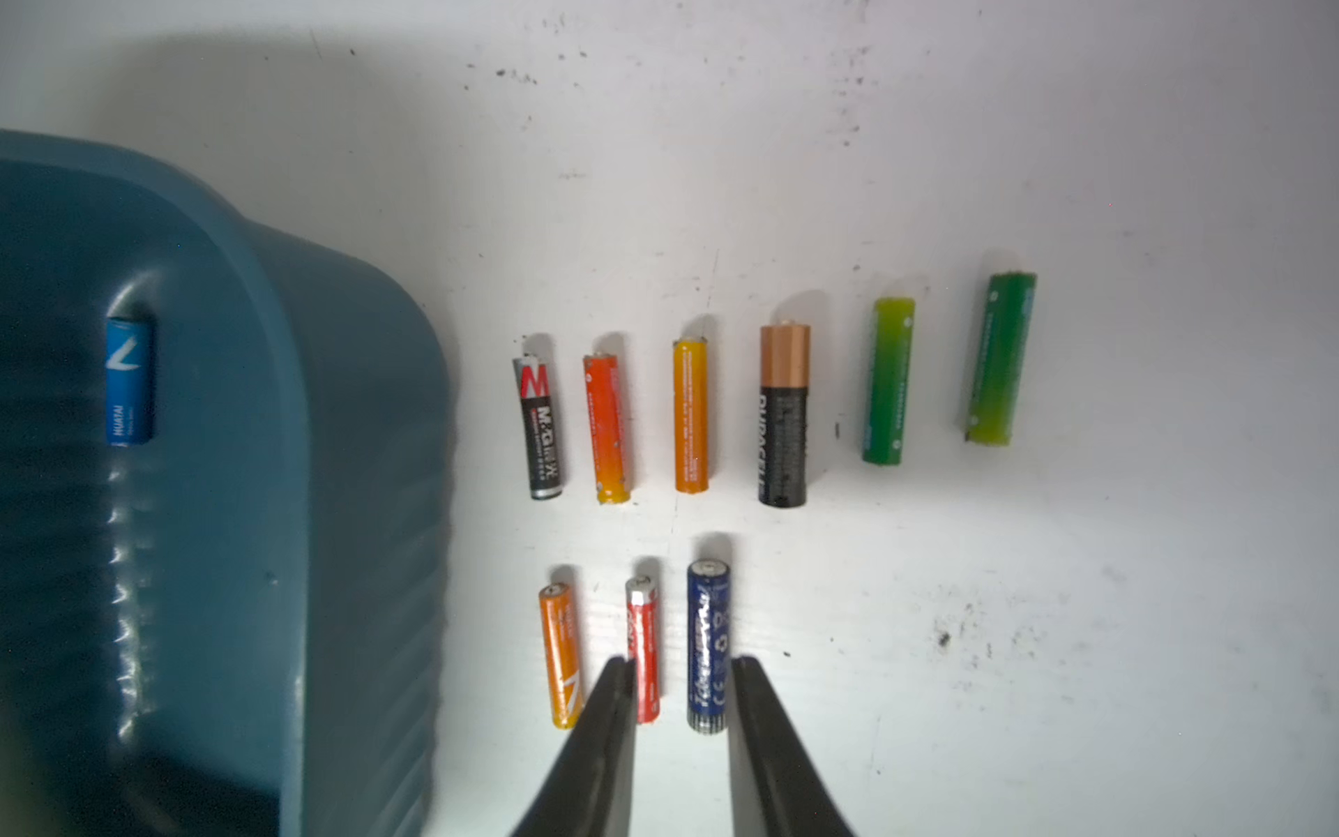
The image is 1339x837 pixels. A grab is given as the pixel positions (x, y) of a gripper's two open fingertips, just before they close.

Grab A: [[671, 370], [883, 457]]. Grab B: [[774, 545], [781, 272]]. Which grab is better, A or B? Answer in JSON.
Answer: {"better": "B", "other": "blocked"}

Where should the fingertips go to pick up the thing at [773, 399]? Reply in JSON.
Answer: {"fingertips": [[721, 412], [844, 414]]}

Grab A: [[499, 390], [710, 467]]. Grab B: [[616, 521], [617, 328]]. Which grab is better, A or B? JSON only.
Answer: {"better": "B", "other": "slips"}

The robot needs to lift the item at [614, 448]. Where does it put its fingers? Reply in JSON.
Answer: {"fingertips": [[609, 294], [618, 552]]}

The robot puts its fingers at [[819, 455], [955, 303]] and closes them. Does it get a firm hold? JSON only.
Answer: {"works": false, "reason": "blocked"}

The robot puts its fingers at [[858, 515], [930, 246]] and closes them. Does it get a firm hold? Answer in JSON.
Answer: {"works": true}

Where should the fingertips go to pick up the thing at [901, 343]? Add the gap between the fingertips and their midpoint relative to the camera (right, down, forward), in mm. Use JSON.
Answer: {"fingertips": [[853, 543], [922, 210]], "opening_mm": 90, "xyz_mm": [62, -9, 134]}

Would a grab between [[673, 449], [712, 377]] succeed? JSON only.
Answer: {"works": false, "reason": "too_narrow"}

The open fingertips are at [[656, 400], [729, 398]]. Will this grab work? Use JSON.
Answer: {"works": true}

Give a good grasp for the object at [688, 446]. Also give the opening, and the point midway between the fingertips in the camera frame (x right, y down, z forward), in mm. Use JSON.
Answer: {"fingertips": [[653, 412], [732, 416]], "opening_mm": 24, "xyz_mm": [8, -1, 143]}

